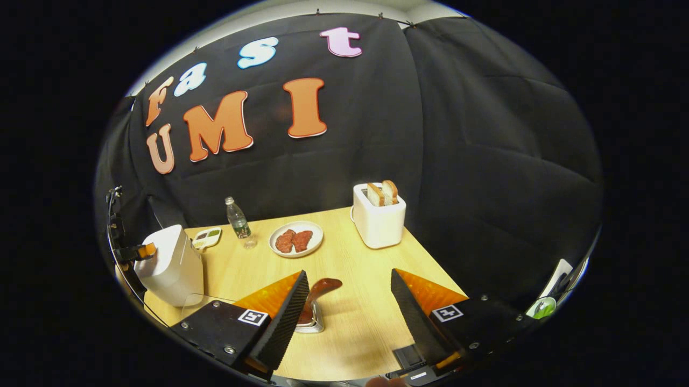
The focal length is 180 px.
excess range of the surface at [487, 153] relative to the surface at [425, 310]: 361mm
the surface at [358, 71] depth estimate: 541mm
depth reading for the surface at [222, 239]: 585mm
